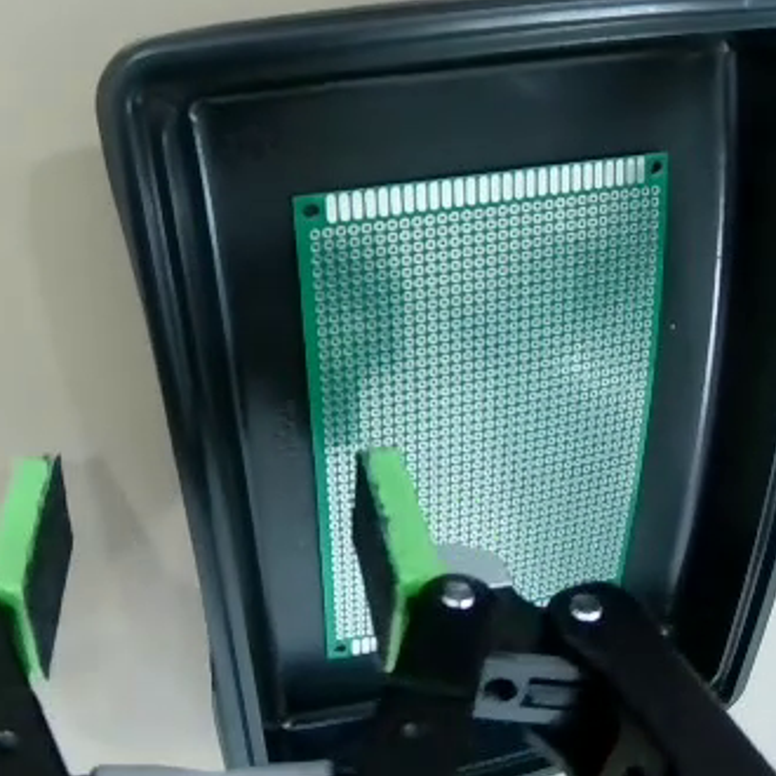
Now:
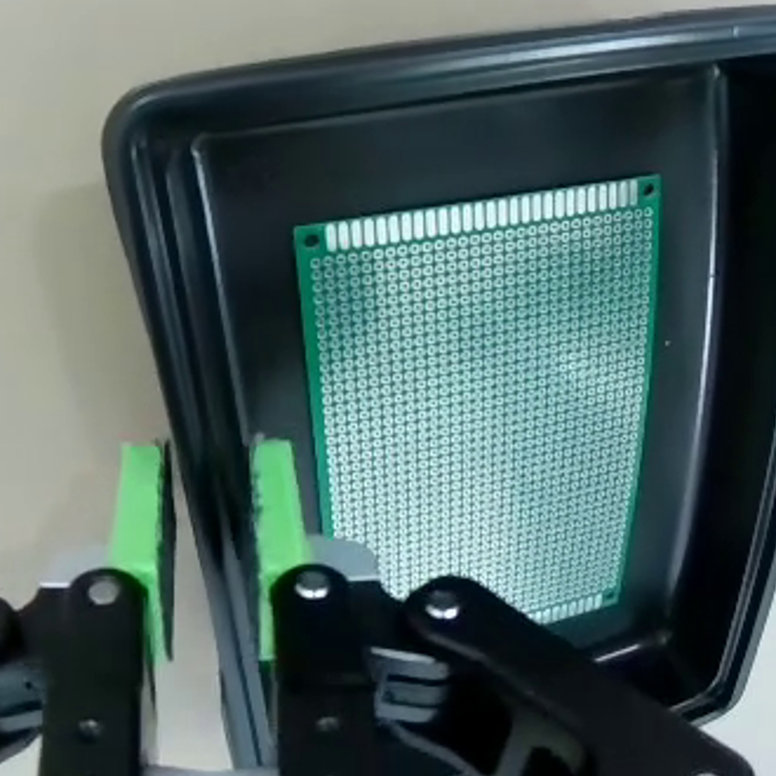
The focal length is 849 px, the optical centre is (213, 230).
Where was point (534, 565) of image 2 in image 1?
[534, 554]
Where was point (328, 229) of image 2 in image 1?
[328, 199]
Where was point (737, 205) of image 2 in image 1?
[745, 186]
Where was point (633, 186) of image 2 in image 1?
[641, 163]
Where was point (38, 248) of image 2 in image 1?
[29, 213]
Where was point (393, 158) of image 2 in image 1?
[396, 127]
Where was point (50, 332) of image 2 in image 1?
[40, 302]
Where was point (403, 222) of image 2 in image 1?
[405, 193]
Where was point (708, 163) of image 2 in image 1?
[717, 142]
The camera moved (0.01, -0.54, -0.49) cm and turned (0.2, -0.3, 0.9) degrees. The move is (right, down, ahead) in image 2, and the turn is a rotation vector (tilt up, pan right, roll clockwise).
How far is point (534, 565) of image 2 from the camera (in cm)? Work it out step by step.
Match in image 1: (534, 554)
Lens distortion: too large to triangulate
Depth by eye ~ 19.3 cm
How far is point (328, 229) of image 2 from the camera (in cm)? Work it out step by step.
Match in image 1: (328, 199)
Lens distortion: small
With the camera's turn undone = (328, 199) rotated by (-0.2, 0.3, -0.9) degrees = (332, 200)
Shift in y = 200 - 229 = -29 px
Pixels from centre = 200 - 230 = -30 px
Depth = (focal length * move down - pixels from centre * move ahead) / shift = (849 * (-0.54) - (-30) * (-0.49)) / (-29) = (-458.46 - 14.7) / (-29) = -473.16 / (-29) = 16.3 cm
